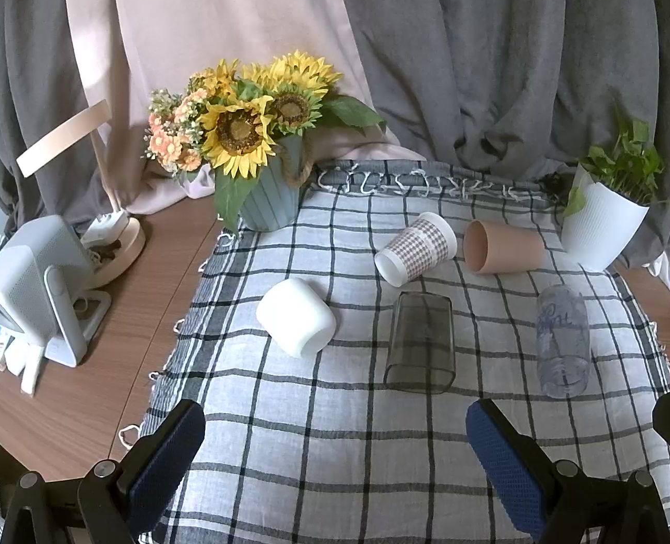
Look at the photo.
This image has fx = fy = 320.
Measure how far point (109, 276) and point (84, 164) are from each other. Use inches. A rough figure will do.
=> approximately 16 in
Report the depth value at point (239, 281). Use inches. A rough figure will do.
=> approximately 17 in
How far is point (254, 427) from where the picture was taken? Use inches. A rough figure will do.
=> approximately 11 in
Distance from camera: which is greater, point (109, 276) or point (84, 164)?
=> point (84, 164)
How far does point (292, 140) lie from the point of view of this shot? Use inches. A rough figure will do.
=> approximately 16 in
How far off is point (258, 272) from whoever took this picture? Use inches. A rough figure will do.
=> approximately 17 in
